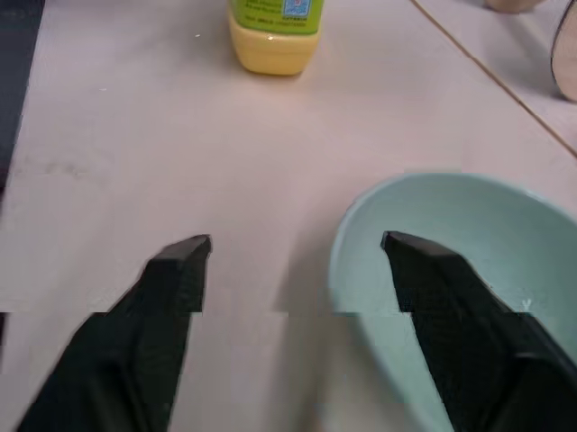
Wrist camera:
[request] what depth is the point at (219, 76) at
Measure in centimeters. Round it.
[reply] 26 cm
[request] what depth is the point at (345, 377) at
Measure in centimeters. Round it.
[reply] 15 cm
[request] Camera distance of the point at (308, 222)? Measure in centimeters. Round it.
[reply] 19 cm
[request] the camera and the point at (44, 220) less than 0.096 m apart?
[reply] No
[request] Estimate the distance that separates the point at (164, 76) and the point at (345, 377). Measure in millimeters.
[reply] 223 mm
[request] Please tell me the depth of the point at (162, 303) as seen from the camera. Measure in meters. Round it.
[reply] 0.07 m
